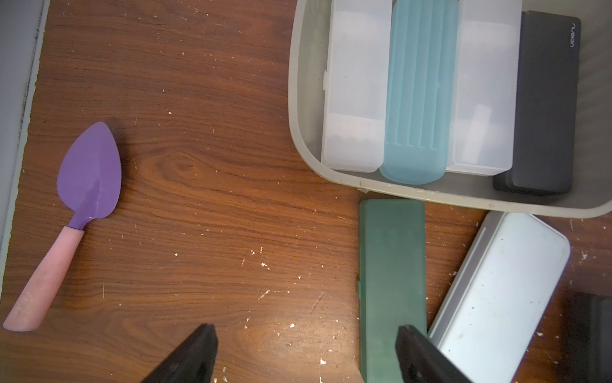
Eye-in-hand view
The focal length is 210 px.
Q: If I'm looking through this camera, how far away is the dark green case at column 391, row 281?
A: 0.239 metres
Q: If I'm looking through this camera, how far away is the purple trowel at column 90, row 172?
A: 0.247 metres
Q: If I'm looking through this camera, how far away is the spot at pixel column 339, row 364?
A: 0.255 metres
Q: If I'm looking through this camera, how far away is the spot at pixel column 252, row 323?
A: 0.253 metres
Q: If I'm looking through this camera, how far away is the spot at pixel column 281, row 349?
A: 0.253 metres
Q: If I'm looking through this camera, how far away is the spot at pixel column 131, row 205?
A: 0.254 metres
